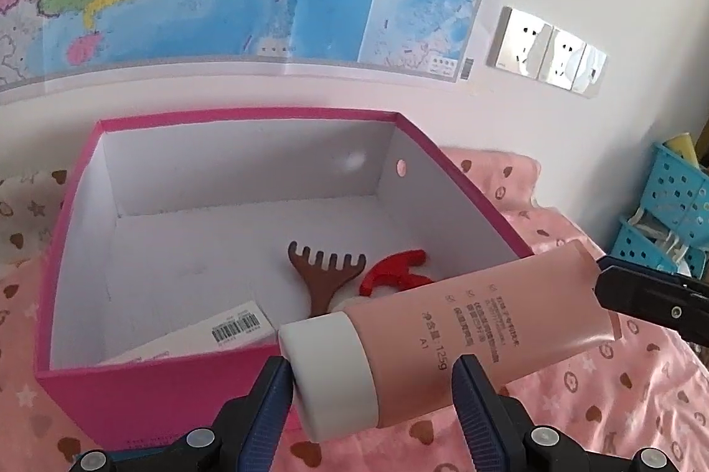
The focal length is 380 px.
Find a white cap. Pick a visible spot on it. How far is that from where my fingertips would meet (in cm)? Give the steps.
Where the fingertips would meet: at (373, 365), depth ≈ 13.1 cm
White cap: at (335, 387), depth ≈ 11.1 cm
Ahead = object depth - fingertip depth = 11.1 - 13.1 = -2.0 cm
Right of the fingertips ≈ -1.1 cm
Down from the fingertips ≈ 0.2 cm
Straight-line distance = √(ahead² + right² + down²) = √((-2.0)² + (-1.1)² + 0.2²) = 2.3 cm
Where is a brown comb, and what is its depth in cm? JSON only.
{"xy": [322, 280], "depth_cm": 30.8}
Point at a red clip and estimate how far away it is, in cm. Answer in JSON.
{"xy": [391, 272], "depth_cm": 32.8}
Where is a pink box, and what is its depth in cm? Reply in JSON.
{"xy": [183, 211], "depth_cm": 34.3}
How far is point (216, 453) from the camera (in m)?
0.072
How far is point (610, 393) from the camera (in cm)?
29.6
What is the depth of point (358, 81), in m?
0.375
